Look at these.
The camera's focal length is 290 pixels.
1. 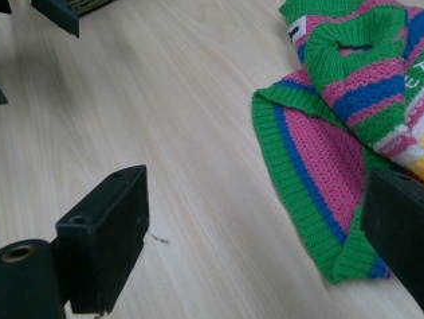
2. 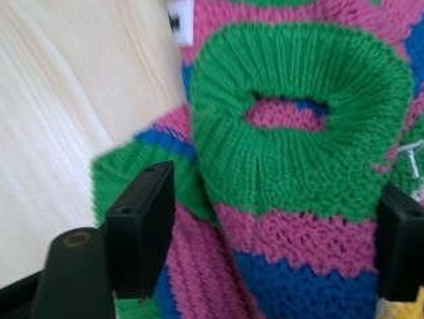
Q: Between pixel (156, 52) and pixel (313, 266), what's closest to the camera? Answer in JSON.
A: {"value": "pixel (313, 266)"}
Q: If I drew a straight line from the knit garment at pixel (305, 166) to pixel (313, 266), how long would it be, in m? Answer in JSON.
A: {"value_m": 0.022}
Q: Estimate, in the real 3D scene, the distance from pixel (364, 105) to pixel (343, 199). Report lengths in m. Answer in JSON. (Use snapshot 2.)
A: {"value_m": 0.021}
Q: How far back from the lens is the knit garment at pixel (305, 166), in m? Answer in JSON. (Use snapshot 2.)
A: {"value_m": 0.065}
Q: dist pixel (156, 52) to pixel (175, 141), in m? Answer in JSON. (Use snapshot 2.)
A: {"value_m": 0.047}
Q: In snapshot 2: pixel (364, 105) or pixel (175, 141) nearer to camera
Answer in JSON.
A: {"value": "pixel (364, 105)"}
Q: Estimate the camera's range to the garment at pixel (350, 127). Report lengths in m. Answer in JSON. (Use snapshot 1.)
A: {"value_m": 0.172}
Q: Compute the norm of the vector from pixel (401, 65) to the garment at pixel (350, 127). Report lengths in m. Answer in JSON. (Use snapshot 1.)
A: {"value_m": 0.042}
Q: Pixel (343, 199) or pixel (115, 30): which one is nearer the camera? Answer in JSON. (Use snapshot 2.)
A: {"value": "pixel (343, 199)"}
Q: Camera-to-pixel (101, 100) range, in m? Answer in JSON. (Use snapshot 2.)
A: {"value_m": 0.128}
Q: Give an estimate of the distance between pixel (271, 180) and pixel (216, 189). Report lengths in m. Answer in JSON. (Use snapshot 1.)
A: {"value_m": 0.038}
